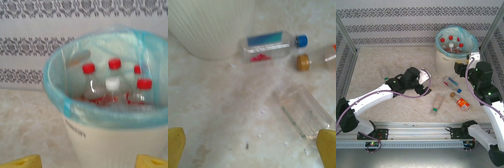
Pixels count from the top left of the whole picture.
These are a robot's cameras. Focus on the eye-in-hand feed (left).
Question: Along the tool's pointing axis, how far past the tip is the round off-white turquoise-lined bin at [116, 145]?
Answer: 0.128 meters

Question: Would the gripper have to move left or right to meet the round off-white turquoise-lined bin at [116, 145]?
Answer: Right

